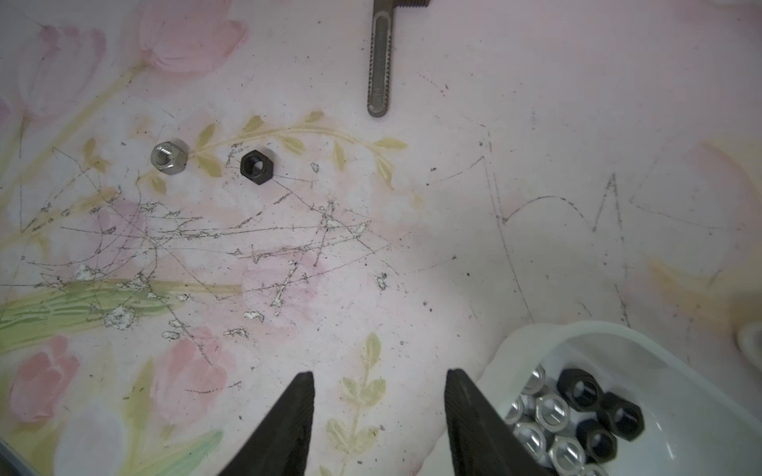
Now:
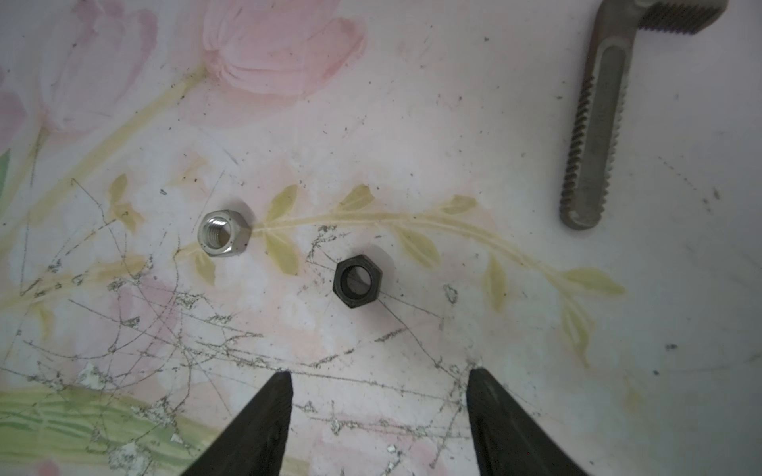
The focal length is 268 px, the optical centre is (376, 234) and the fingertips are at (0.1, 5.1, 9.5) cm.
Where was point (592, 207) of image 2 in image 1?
[380, 101]
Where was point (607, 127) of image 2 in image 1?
[382, 59]
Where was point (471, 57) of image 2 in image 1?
[311, 33]
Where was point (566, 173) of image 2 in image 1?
[368, 88]
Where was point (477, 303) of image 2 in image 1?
[330, 169]
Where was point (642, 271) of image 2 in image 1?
[415, 133]
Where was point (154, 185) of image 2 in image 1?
[115, 140]
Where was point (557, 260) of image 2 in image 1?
[371, 136]
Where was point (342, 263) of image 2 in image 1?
[244, 157]
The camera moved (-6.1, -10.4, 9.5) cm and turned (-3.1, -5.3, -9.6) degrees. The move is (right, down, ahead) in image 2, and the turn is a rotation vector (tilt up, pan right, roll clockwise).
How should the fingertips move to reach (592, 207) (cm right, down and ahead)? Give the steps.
Match in image 1: (380, 101)
Lens distortion: small
Corrected for the turn = (380, 101) rotated by (3.1, 5.3, 9.6) degrees = (430, 86)
Disparity in x = 430 - 592 = -162 px
Pixels from centre = 430 - 376 = 54 px
Depth = (focal length × move right - pixels from centre × move ahead) / disparity = (268 × (-6.1) - 54 × 9.5) / (-162) = (-1634.8 - 513) / (-162) = -2147.8 / (-162) = 13.3 cm
Right of the camera = (x - centre x) × depth / focal length = (592 - 376) × 13.3 / 268 = 10.7 cm
Down from the camera = (y - centre y) × depth / focal length = (207 - 234) × 13.3 / 268 = -1.3 cm
Offset = (right, down, depth) - fingertips = (10.7, -1.3, 13.3) - (0.1, 5.1, 9.5) = (10.6, -6.4, 3.8) cm
Between the fingers? no
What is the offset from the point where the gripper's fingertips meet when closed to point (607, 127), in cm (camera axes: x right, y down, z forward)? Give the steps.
Match in image 1: (382, 59)
Lens distortion: small
Corrected for the turn = (382, 59) rotated by (3.1, 5.3, 9.6) degrees = (439, 41)
Disparity in x = 439 - 607 = -168 px
Pixels from centre = 439 - 376 = 63 px
Depth = (focal length × move right - pixels from centre × move ahead) / disparity = (268 × (-6.1) - 63 × 9.5) / (-168) = (-1634.8 - 598.5) / (-168) = -2233.3 / (-168) = 13.3 cm
Right of the camera ≈ 11.5 cm
Down from the camera ≈ -5.0 cm
Offset = (right, down, depth) - fingertips = (11.5, -5.0, 13.3) - (0.1, 5.1, 9.5) = (11.4, -10.1, 3.8) cm
Between the fingers? no
